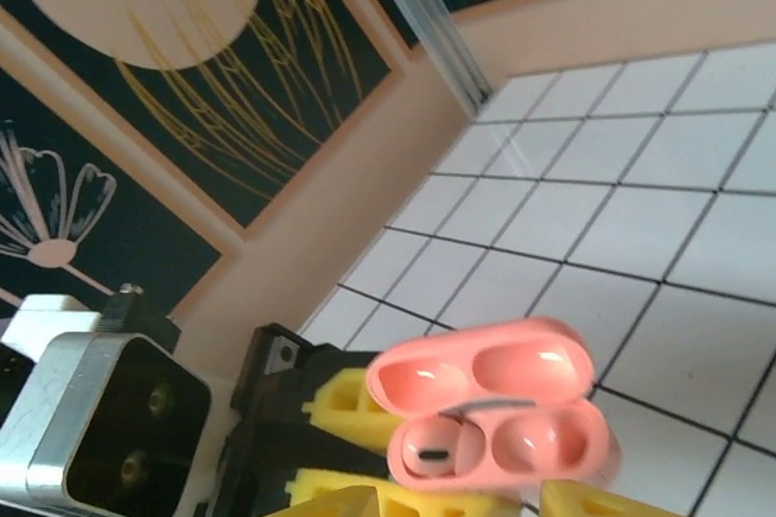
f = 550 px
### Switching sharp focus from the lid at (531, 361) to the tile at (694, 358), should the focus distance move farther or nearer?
Farther

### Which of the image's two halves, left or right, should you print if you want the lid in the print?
Right

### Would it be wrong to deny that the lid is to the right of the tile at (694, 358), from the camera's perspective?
No

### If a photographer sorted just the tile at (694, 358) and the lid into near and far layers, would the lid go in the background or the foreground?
The foreground

